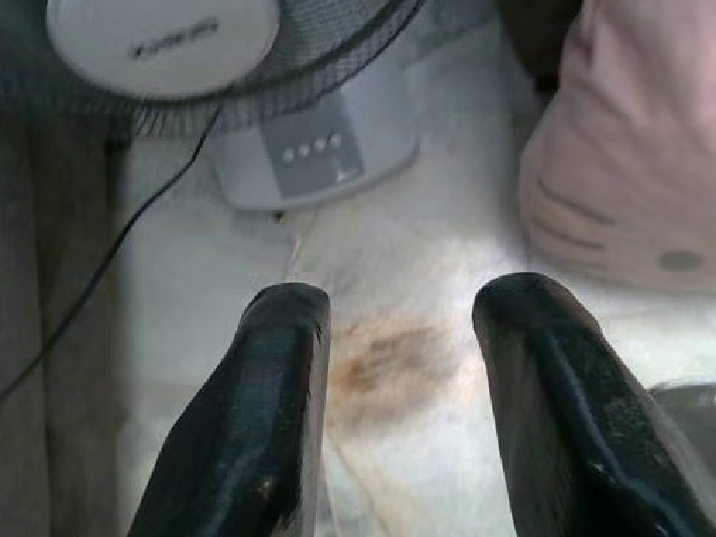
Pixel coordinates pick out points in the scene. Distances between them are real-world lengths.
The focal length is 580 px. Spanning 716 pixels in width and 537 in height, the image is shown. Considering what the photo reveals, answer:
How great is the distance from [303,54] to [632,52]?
8.14 inches

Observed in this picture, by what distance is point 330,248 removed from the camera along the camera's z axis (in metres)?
0.612

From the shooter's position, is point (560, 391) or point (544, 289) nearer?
point (560, 391)

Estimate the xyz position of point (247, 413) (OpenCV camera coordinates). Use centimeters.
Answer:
(-1.2, 1.5, 6.1)

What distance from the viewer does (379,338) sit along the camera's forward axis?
0.597 meters

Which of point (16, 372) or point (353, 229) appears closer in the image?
point (16, 372)

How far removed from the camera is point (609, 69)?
373 millimetres

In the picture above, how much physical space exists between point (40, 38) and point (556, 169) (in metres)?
0.372

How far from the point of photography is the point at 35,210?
44.7cm

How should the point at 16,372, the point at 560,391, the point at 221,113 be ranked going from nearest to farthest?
the point at 560,391 → the point at 221,113 → the point at 16,372

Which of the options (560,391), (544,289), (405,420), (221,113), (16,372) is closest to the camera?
(560,391)

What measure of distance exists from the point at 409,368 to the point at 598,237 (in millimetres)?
222

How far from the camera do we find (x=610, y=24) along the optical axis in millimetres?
361

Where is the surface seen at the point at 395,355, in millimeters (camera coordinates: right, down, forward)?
(38, 90, 593)

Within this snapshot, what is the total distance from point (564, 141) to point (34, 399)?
44.6cm

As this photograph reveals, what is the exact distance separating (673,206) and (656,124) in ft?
0.255

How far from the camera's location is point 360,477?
58.0cm

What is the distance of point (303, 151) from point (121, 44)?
1.046ft

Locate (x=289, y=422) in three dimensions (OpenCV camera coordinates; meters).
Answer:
(-0.007, 0.016, 0.061)

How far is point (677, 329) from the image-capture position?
0.566 m

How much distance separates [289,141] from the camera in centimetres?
56.9

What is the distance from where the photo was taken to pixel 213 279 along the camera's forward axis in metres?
0.623

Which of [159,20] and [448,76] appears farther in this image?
[448,76]
